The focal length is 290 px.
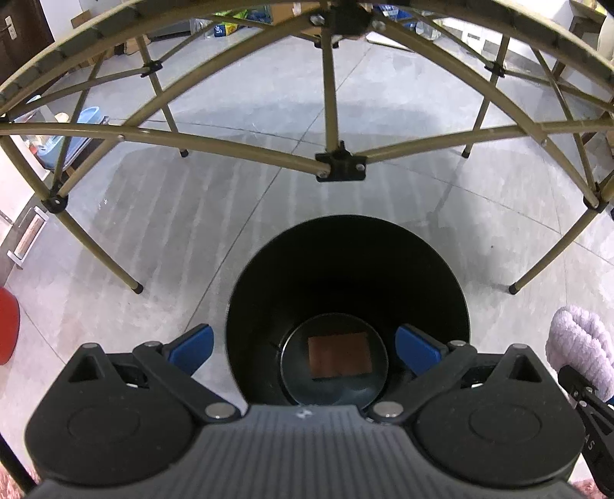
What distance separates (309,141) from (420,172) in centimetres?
31.4

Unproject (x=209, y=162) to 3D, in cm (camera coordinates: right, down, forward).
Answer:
(-26.6, -26.0, 73.5)

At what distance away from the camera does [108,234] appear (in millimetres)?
638

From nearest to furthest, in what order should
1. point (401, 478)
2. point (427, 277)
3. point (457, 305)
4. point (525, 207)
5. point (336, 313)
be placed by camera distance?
point (401, 478), point (457, 305), point (427, 277), point (336, 313), point (525, 207)

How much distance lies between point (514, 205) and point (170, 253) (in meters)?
0.90

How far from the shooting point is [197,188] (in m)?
0.69

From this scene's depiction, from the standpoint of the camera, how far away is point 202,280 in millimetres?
565

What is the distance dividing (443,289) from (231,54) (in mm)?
281

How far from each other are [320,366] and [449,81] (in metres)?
1.26

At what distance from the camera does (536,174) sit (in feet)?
2.28

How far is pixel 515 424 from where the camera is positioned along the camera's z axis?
4.4 cm

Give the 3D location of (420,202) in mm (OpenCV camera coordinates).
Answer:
(275, -131, 640)

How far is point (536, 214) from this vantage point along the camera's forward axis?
0.61 m

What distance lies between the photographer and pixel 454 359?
8.1 centimetres

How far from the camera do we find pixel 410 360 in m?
0.12

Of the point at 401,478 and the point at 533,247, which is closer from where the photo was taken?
the point at 401,478

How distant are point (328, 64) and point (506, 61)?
193.9 centimetres

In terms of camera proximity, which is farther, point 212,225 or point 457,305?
point 212,225

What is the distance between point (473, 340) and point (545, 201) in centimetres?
55.0

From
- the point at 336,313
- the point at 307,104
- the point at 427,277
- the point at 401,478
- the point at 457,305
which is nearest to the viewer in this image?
the point at 401,478

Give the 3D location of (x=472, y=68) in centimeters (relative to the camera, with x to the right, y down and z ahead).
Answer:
(90.2, -101.6, 110.2)

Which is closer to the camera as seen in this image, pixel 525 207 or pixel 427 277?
pixel 427 277

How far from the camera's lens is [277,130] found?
0.79 metres
